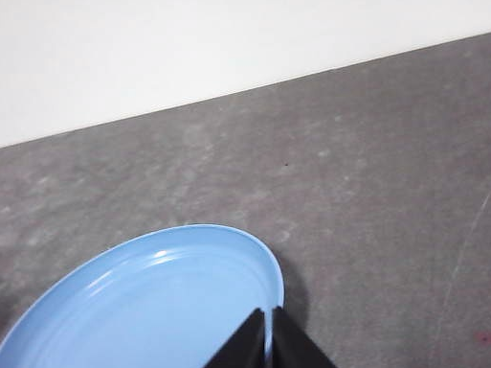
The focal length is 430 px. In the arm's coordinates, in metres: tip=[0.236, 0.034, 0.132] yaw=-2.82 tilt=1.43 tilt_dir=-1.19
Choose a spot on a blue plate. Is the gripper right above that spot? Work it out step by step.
Blue plate: pixel (134, 333)
Spot straight below the gripper: below the picture
Gap right in the picture ≈ -0.134 m
Gap up in the picture ≈ 0.134 m
Picture right, in the arm's axes = (cos(yaw), sin(yaw)) = (cos(-2.82), sin(-2.82)) = (-0.949, -0.316)
Picture up, in the arm's axes = (-sin(yaw), cos(yaw)) = (0.316, -0.949)
Move = gap right × picture right + gap up × picture up = -0.134 × (-0.949, -0.316) + 0.134 × (0.316, -0.949) = (0.170, -0.085) m
New position = tip + move = (0.236, 0.034) + (0.170, -0.085) = (0.406, -0.051) m
Length of the move = √(0.170² + (-0.085)²) = 0.190 m
Lined up (within 0.02 m)? 0.190 ≥ 0.02, so no
